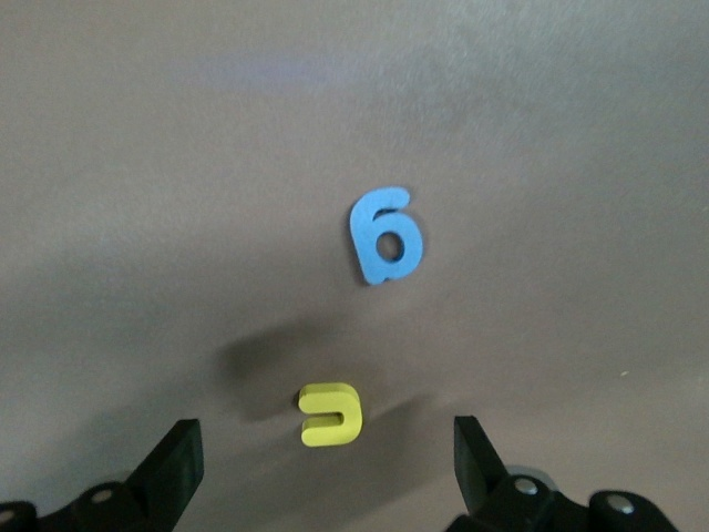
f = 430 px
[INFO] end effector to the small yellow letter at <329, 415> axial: 1 cm
